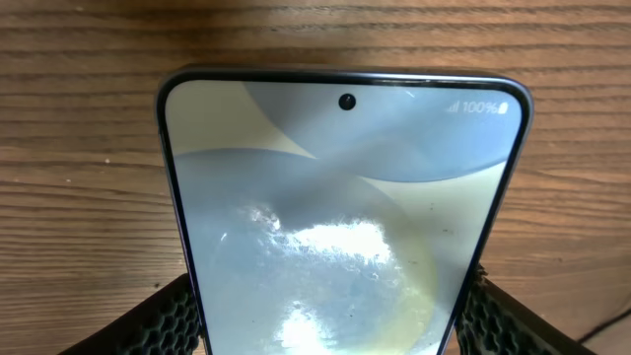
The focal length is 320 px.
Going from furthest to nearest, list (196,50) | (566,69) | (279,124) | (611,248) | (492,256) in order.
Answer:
(611,248) → (492,256) → (566,69) → (196,50) → (279,124)

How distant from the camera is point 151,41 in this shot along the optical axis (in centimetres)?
11.9

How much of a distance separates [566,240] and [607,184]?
4.6cm

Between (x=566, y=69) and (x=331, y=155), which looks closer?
(x=331, y=155)

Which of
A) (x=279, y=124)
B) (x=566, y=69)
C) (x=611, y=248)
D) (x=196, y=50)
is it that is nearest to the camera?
(x=279, y=124)

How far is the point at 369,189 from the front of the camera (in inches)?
2.68

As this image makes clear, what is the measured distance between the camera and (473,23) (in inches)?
5.40

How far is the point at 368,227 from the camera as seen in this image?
73mm

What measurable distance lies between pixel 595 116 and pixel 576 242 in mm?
103

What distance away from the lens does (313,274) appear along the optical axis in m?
0.079

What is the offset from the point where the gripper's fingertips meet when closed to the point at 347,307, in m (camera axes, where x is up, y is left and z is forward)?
(0.000, -0.009, -0.011)

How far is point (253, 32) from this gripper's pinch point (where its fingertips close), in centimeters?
9.8

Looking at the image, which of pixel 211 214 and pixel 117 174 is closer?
pixel 211 214

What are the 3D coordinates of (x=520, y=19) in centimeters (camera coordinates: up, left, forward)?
(7.1, -9.0, 14.0)

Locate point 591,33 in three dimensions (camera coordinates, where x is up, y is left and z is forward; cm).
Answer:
(6.9, -13.0, 15.0)

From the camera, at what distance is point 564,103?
0.549 feet

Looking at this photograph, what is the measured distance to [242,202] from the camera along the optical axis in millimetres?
69

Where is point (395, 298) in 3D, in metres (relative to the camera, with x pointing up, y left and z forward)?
(-0.031, -0.021, 0.083)

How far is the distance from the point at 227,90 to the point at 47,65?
10.2 cm

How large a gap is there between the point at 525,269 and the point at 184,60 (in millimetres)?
260

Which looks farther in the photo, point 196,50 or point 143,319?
point 196,50

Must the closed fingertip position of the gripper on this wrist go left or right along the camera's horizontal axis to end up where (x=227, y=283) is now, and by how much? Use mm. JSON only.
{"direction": "left", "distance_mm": 21}

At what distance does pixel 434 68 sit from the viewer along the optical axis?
14.4cm

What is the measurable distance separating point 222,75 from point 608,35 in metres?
0.189

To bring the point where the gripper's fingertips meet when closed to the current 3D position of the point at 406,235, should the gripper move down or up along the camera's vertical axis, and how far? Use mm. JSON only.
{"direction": "up", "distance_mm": 21}

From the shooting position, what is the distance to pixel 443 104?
60mm

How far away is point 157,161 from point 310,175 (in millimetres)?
103
